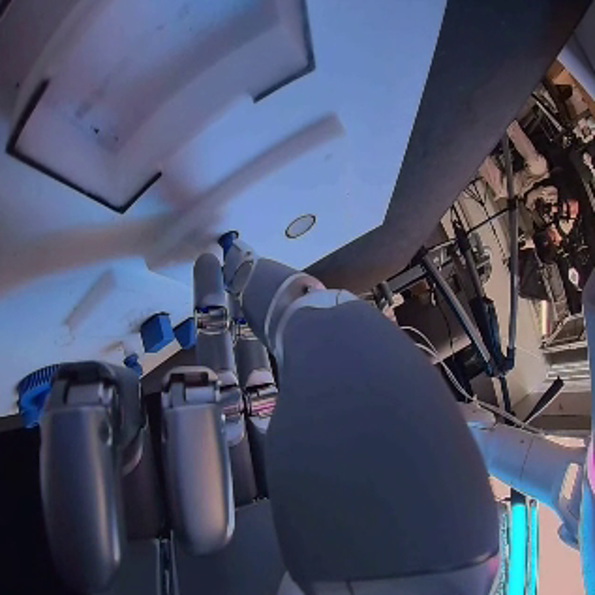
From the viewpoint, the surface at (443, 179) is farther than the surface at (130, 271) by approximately 11.5 cm.
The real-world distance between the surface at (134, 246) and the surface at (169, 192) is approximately 3.2 cm.
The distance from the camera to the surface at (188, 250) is 13.2 cm.
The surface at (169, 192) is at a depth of 9.6 cm.
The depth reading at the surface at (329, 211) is 17.9 cm.
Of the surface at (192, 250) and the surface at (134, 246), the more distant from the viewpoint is the surface at (192, 250).
